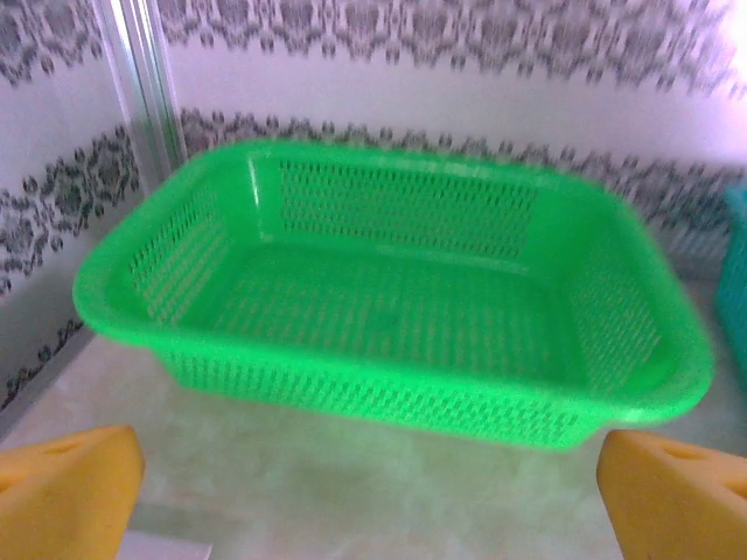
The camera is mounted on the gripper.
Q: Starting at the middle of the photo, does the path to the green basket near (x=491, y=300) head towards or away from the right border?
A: Towards
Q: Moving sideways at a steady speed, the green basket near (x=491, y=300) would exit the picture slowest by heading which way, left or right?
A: Left
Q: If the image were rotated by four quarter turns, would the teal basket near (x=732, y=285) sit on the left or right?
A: Right
